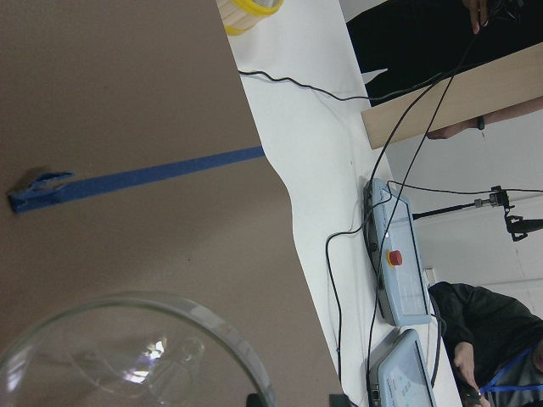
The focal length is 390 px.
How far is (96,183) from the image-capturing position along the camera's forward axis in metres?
0.223

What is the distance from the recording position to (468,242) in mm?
2047

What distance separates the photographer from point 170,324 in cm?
23.1

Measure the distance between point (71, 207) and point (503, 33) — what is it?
119.6 cm

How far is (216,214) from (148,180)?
62 millimetres

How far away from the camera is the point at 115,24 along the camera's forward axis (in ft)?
0.852

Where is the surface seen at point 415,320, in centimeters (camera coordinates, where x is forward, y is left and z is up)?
(78.1, -28.4, -22.8)

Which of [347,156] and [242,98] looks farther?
[347,156]

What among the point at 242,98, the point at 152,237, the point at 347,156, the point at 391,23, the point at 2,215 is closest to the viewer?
the point at 2,215

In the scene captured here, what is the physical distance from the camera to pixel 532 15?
39.26 inches

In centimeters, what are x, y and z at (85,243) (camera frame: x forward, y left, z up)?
(21.0, 9.9, -2.0)

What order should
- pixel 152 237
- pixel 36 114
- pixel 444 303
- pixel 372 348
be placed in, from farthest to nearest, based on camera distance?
1. pixel 444 303
2. pixel 372 348
3. pixel 152 237
4. pixel 36 114

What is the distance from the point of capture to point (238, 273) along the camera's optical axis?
0.985 feet

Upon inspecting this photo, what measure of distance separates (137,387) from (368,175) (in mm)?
718

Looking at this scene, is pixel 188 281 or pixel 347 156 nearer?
pixel 188 281

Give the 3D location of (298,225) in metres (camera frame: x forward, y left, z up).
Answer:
(0.582, -0.039, -0.030)

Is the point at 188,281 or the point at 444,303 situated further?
the point at 444,303

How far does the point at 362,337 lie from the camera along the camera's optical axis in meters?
0.664

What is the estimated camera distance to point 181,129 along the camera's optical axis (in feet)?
0.936

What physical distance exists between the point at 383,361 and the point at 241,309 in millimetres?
451

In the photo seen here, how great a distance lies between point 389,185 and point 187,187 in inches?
26.55

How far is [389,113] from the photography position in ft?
2.861

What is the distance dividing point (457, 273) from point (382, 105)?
5.117 ft
